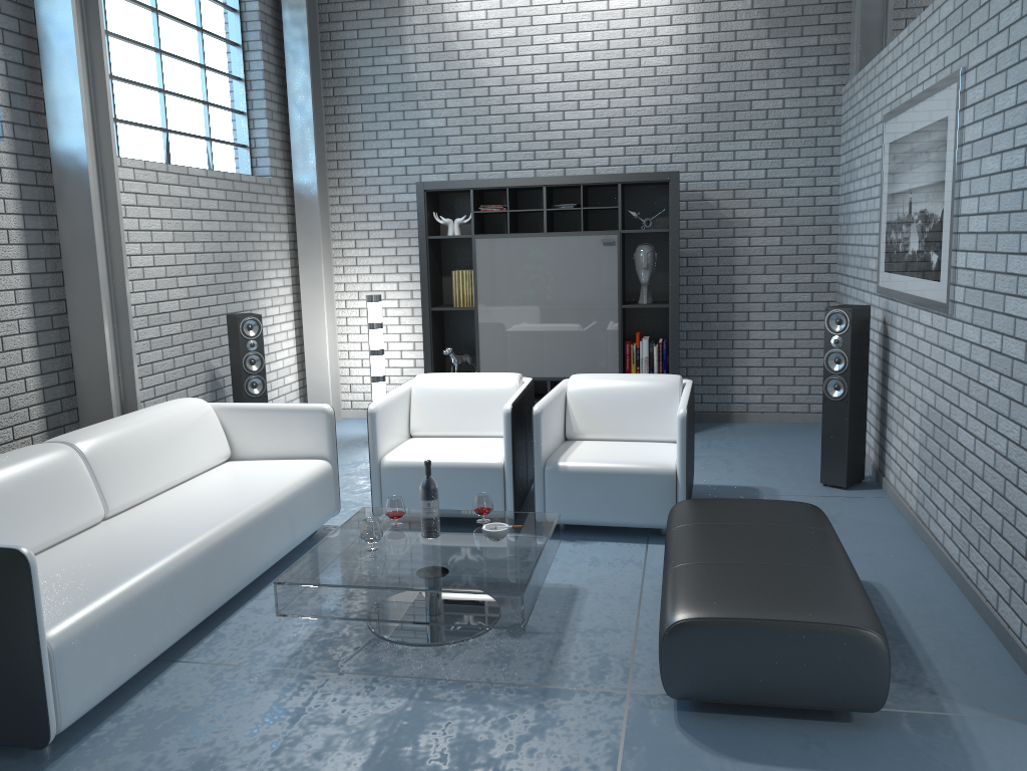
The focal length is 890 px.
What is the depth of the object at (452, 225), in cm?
676.4
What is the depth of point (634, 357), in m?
6.642
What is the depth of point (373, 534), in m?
3.402
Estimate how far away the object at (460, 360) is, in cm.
695.9
